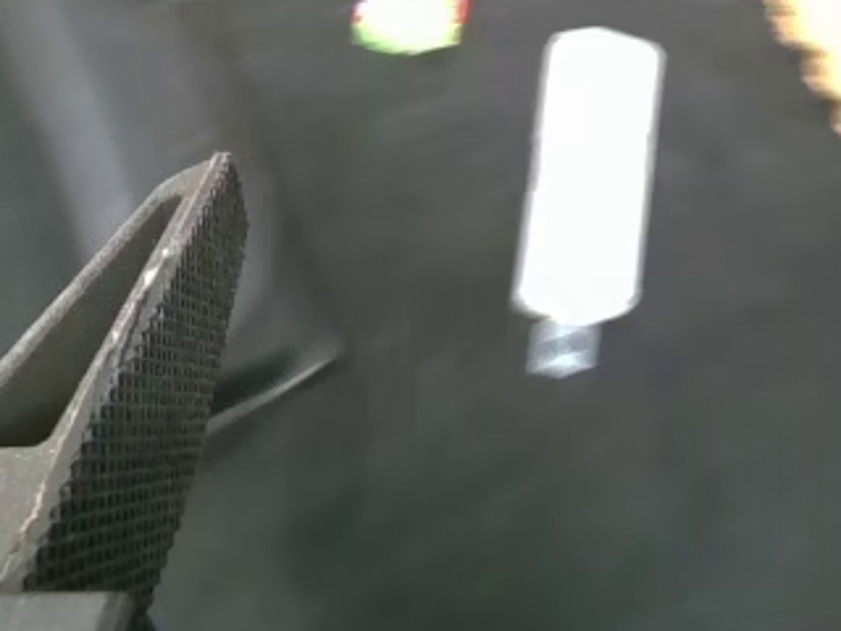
the cutlery box z-depth	33 centimetres
the cutlery box aperture needed	5 centimetres
